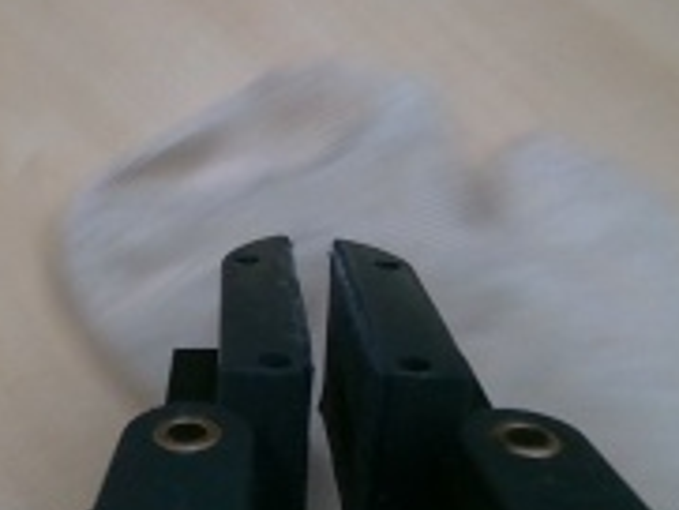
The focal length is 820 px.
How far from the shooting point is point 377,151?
0.153 meters

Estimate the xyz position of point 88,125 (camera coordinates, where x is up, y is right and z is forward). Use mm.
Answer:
(24, -46, 146)

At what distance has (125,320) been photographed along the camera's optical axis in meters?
0.126

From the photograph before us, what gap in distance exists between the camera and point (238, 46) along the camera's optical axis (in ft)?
0.528

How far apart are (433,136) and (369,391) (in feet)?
0.284

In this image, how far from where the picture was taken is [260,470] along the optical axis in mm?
77

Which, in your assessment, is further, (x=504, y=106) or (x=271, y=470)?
(x=504, y=106)

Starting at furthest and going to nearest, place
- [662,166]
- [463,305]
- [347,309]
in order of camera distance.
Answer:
[662,166], [463,305], [347,309]

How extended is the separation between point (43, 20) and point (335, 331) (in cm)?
10.2

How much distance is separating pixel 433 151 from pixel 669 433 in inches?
2.44

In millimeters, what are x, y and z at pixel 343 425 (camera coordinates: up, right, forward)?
(-19, 0, 89)

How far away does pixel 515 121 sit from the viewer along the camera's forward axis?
16.1 centimetres

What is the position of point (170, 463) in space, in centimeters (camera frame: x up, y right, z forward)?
(-1.7, -1.4, 6.5)

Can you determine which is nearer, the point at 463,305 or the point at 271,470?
the point at 271,470

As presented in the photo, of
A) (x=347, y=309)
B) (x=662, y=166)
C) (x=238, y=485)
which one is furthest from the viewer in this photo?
(x=662, y=166)

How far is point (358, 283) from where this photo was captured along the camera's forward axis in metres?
0.094

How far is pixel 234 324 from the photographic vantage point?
8.3 cm

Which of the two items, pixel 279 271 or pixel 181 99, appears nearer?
pixel 279 271

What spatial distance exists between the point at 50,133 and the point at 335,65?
2.23 inches

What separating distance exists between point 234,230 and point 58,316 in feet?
0.108

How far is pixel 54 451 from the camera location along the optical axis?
114mm

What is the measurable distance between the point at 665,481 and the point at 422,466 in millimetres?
67

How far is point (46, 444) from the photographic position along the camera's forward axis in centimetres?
11.4
